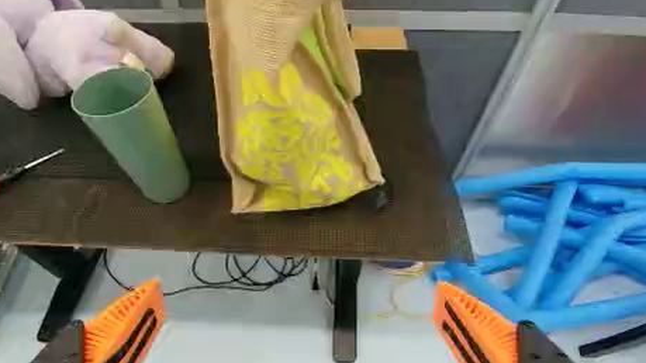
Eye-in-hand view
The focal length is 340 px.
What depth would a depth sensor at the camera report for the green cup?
38.0 cm
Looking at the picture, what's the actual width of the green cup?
8.4 cm
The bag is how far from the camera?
30.2 cm
